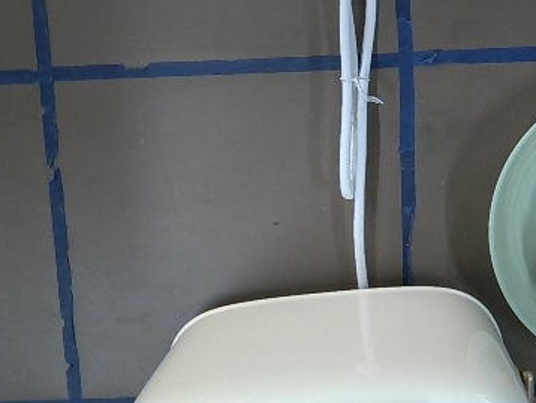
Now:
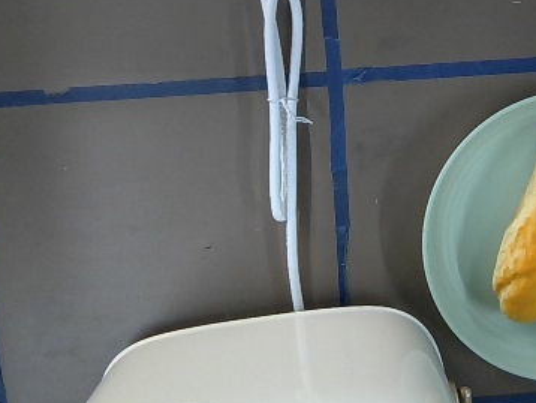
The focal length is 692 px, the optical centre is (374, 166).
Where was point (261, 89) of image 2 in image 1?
[333, 68]
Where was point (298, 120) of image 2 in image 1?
[369, 100]
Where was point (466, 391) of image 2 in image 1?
[528, 375]
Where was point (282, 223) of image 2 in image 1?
[350, 201]
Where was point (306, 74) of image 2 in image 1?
[377, 54]
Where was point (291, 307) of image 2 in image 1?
[355, 284]
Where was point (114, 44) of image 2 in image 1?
[193, 21]
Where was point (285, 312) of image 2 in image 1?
[349, 289]
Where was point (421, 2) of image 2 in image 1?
out of view
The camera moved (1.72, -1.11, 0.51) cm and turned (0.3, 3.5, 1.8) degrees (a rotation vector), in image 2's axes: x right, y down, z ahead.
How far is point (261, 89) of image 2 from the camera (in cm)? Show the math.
In image 1: (333, 68)
Lens distortion: small
Corrected for the turn = (333, 68) rotated by (-0.3, -3.5, -1.8) degrees = (287, 73)
Shift in x = 287 - 261 = 26 px
Pixels from centre = 287 - 374 = -87 px
Depth = (focal length * move right - pixels from centre * move ahead) / shift = (692 * 1.72 - (-87) * 0.51) / 26 = (1190.24 - (-44.37)) / 26 = 1234.61 / 26 = 47.5 cm
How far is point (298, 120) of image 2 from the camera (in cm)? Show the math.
In image 1: (369, 100)
Lens distortion: small
Corrected for the turn = (369, 100) rotated by (-0.3, -3.5, -1.8) degrees = (325, 104)
Shift in x = 325 - 298 = 27 px
Pixels from centre = 325 - 374 = -49 px
Depth = (focal length * move right - pixels from centre * move ahead) / shift = (692 * 1.72 - (-49) * 0.51) / 27 = (1190.24 - (-24.99)) / 27 = 1215.23 / 27 = 45.0 cm
